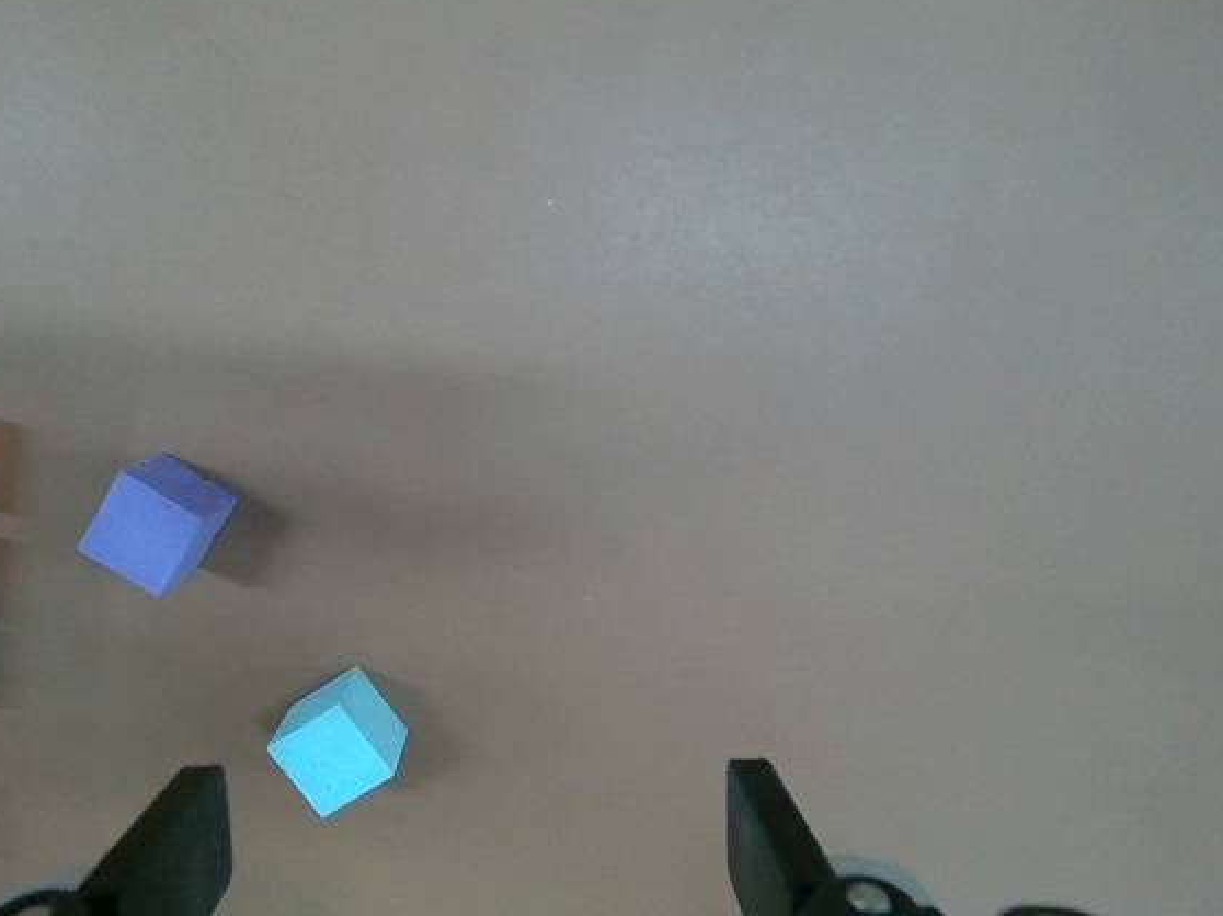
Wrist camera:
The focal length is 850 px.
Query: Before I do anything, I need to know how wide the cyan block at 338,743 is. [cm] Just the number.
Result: 7.6
